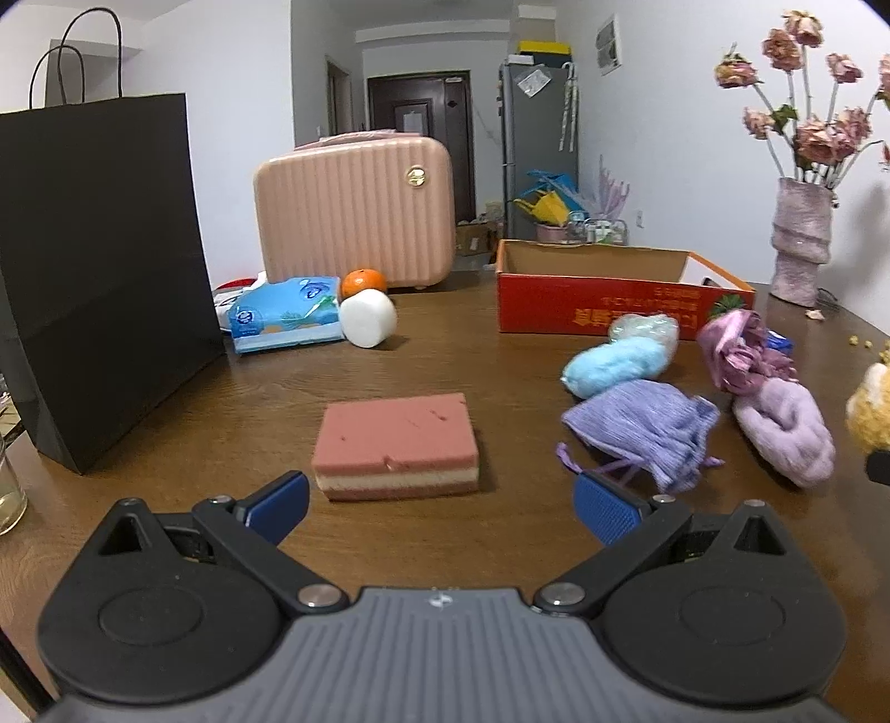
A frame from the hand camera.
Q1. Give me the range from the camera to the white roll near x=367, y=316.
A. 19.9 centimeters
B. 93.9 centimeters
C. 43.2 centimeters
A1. C

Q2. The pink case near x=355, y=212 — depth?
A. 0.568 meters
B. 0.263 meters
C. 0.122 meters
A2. A

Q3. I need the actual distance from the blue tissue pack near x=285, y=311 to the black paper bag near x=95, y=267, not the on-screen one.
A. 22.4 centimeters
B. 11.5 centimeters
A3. A

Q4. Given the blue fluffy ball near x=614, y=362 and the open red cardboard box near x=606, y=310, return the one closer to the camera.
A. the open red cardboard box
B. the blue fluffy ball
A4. B

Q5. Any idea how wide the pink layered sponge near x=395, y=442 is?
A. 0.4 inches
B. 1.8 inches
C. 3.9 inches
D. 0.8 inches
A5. C

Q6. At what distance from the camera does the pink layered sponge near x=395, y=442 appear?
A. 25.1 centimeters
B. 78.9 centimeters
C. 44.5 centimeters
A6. A

